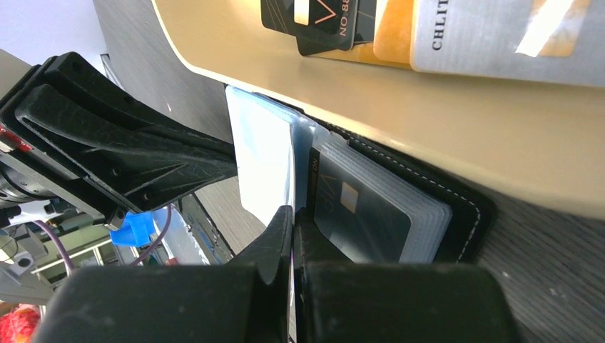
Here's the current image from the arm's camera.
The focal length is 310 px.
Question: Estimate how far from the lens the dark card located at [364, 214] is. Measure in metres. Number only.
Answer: 0.117

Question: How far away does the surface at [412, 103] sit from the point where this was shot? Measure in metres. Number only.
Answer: 0.068

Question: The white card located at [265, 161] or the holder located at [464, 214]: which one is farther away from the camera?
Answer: white card

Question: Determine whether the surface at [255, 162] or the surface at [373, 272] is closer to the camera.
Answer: surface at [373, 272]

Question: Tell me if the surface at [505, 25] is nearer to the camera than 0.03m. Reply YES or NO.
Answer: NO

